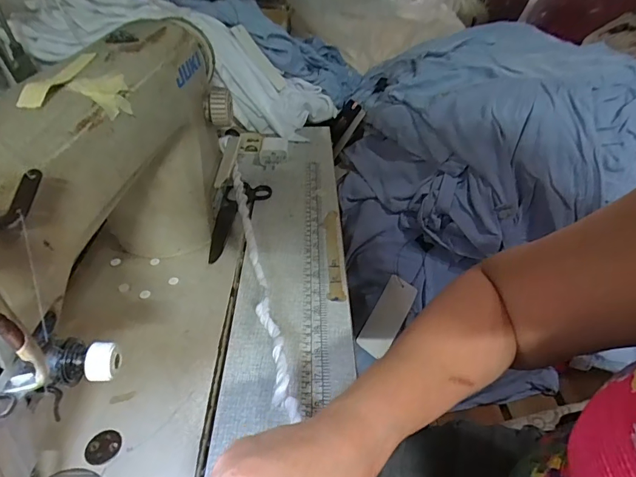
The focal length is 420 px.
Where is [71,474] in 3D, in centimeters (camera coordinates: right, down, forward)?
(-17.0, 16.3, 28.8)

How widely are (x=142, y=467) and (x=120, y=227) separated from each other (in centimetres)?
24.9

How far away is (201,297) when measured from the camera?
1.397ft

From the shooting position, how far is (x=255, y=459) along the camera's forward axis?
207 millimetres

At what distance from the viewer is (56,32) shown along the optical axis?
23.35 inches

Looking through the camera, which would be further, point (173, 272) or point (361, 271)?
point (361, 271)

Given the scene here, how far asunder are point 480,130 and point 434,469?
0.43 m

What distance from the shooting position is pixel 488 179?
54.9cm

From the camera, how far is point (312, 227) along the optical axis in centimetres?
51.5

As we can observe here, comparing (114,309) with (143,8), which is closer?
(114,309)

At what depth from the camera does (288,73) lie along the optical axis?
2.506ft

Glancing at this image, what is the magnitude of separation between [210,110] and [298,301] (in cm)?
23.1

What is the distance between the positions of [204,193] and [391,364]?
287 millimetres

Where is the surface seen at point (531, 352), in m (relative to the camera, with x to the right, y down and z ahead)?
(0.172, 0.092, 0.337)

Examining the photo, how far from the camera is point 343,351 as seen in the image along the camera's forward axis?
0.37 metres

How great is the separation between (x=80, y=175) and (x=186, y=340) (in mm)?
195

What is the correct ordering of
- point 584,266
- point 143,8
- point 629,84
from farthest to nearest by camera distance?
point 143,8, point 629,84, point 584,266

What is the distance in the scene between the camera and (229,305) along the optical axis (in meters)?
0.41

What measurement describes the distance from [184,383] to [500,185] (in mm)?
446

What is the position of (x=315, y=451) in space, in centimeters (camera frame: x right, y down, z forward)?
(-0.1, 10.9, 21.4)

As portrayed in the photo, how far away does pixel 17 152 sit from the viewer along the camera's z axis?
8.03 inches

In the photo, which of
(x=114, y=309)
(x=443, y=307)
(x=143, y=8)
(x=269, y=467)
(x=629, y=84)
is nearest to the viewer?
(x=269, y=467)
